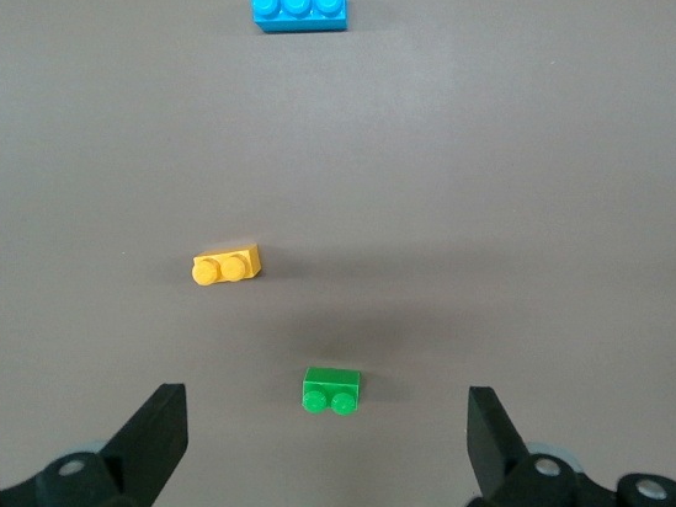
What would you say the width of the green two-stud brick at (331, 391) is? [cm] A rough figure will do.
6

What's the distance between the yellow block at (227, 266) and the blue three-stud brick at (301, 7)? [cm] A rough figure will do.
28

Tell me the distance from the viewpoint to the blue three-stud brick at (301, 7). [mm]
476

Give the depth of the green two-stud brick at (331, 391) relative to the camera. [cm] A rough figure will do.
53

